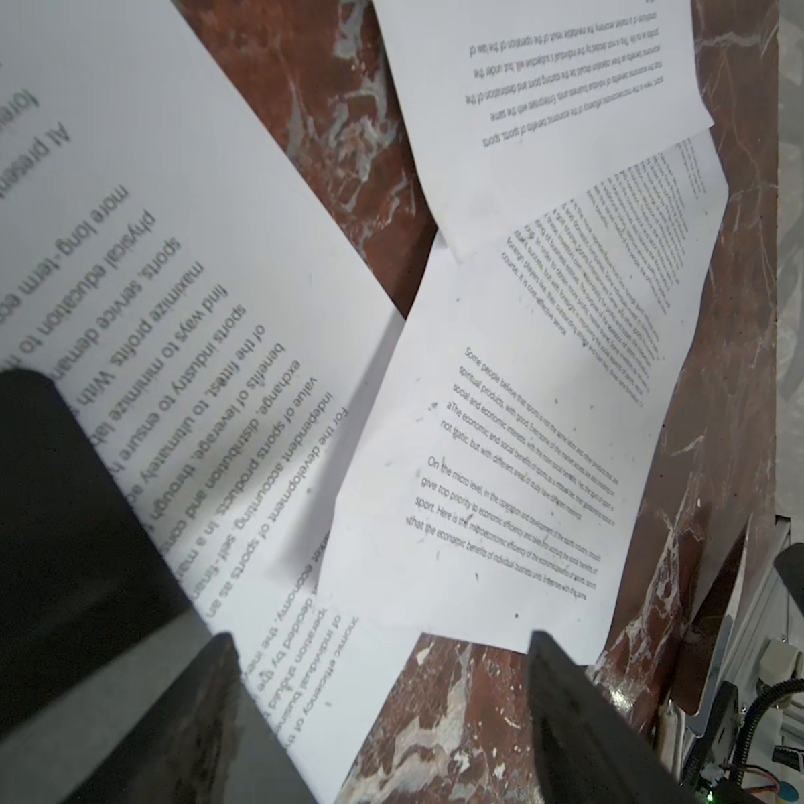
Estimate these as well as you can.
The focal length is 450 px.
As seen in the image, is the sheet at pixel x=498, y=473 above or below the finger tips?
above
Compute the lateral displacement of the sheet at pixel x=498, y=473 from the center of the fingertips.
right: 1.9 inches
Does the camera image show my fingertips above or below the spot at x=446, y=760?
above
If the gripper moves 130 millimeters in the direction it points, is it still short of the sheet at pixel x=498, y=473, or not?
no
